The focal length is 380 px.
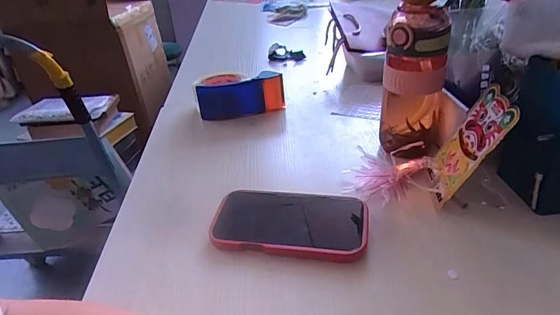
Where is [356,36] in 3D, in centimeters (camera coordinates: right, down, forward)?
(14.3, -22.7, 71.3)

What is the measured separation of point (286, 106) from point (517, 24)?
353 mm

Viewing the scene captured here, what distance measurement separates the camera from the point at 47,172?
3.476 ft

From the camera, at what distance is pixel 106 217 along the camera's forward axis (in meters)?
1.181

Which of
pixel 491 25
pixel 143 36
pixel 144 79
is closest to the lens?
pixel 491 25

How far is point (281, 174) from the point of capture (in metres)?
0.517

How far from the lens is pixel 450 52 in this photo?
1.878 feet

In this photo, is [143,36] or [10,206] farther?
[143,36]

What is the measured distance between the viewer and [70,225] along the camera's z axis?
1.167 meters

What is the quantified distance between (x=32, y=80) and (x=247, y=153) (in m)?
1.133

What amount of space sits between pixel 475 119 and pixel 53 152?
1025mm

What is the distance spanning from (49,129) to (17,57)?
33.7 centimetres

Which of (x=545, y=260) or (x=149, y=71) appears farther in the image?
(x=149, y=71)

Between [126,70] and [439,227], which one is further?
[126,70]

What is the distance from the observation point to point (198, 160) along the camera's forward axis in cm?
54.8

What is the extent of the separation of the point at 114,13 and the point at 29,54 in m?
0.485

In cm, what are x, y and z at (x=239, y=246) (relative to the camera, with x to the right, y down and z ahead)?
(-4.1, 9.1, 39.1)

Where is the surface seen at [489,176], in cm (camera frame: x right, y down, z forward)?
(25.0, 2.2, 45.3)

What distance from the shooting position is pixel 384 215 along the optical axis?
0.414 metres

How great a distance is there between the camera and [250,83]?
0.617 metres

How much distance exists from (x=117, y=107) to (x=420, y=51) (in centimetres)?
104.2

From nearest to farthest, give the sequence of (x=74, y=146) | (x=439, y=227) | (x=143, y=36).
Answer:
1. (x=439, y=227)
2. (x=74, y=146)
3. (x=143, y=36)

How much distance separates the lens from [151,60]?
1.363m
